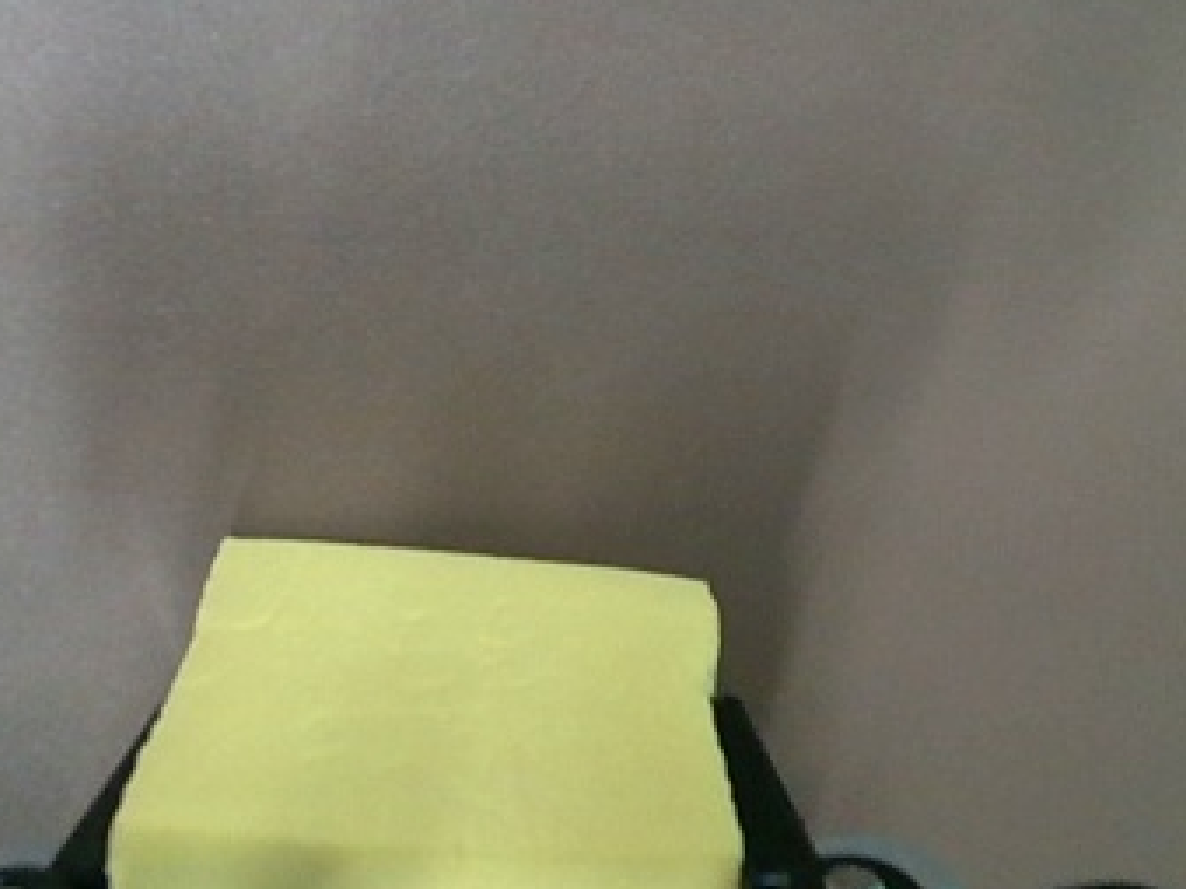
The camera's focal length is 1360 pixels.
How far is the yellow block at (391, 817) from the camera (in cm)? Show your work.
Real size ~ 5.3 cm
Edge pixels: (120, 817), (732, 817)
Size in pixels = 732 - 120 = 612 px
Distance from the camera = focal length * real size / size in pixels = 1360 * 5.3 / 612 = 11.8 cm
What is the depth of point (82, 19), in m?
0.159
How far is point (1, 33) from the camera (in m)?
0.157
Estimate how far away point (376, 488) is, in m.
0.175
